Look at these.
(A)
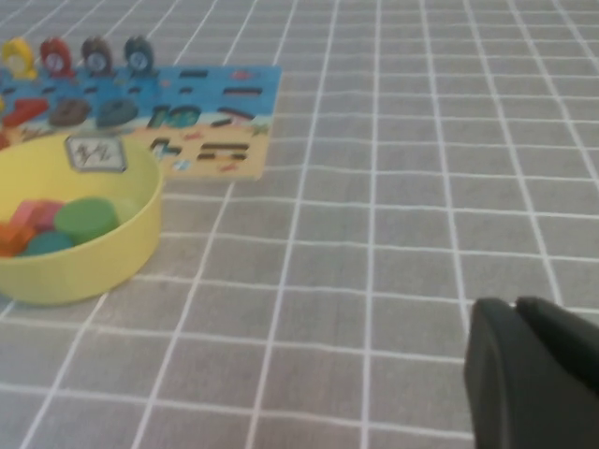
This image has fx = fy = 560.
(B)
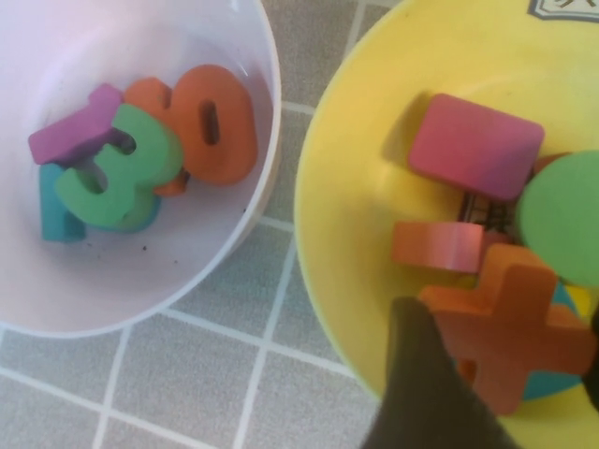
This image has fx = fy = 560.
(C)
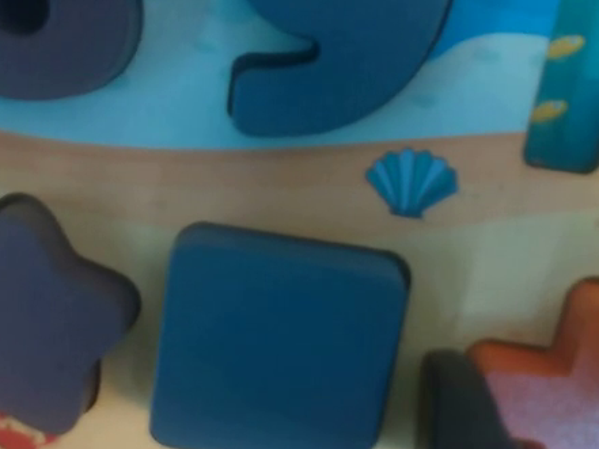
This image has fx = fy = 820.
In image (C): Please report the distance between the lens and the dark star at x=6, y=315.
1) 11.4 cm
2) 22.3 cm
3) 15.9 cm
1
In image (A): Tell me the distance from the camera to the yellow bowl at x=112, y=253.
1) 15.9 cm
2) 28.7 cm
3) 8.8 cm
2
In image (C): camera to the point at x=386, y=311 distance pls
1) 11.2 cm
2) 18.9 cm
1
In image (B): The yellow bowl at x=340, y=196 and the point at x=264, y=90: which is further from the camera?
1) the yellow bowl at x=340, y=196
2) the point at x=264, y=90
2
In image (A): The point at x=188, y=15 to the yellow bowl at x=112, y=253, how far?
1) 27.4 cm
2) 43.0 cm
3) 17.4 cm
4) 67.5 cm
2
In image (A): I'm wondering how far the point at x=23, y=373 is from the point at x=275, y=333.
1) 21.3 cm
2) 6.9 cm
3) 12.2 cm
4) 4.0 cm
3
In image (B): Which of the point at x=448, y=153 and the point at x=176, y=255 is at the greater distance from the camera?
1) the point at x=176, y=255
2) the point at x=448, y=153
1
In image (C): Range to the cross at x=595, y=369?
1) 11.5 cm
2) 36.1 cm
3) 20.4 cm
1
